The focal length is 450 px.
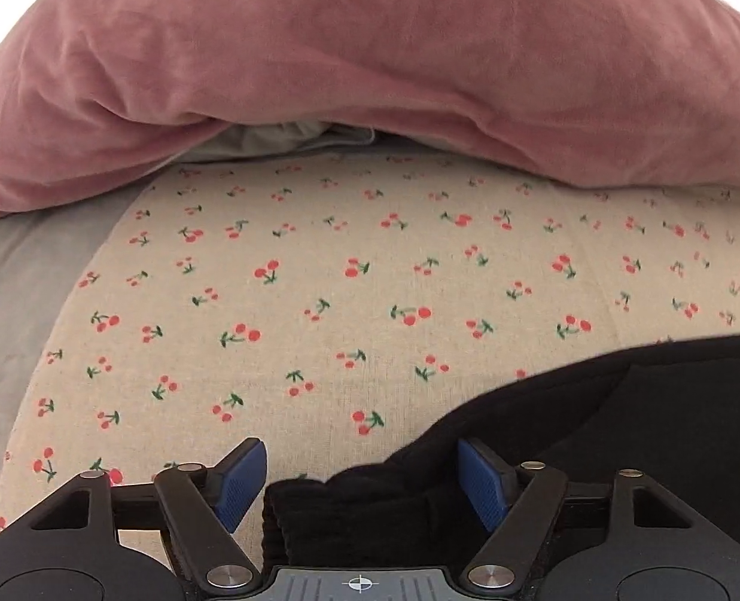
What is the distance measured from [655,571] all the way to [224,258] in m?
0.23

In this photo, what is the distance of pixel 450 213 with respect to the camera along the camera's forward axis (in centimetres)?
25.1

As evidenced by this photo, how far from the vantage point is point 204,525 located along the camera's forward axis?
0.232 feet

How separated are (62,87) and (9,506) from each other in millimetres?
249

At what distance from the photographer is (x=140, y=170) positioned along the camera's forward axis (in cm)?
27.4

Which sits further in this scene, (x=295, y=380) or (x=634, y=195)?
(x=634, y=195)

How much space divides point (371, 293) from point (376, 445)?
77mm

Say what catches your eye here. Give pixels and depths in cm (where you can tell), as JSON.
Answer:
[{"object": "bulky pink duvet", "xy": [362, 56], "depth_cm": 21.5}, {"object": "black pants", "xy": [691, 403]}, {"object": "cherry-print cloth", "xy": [302, 283], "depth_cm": 21.9}]

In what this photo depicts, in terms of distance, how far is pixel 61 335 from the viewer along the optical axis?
20.0cm

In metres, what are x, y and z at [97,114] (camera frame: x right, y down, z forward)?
(-0.171, -0.122, 0.228)

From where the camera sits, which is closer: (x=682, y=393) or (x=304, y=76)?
(x=682, y=393)

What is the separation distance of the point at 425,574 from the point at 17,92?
36.5 cm

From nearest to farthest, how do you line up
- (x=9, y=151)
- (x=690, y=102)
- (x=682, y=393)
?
(x=682, y=393) < (x=690, y=102) < (x=9, y=151)

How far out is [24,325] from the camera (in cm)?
20.6

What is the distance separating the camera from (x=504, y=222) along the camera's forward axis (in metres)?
0.25

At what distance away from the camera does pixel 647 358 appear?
0.16 m

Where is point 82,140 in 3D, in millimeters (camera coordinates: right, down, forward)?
(-188, -110, 238)

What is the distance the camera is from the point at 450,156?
0.30 meters
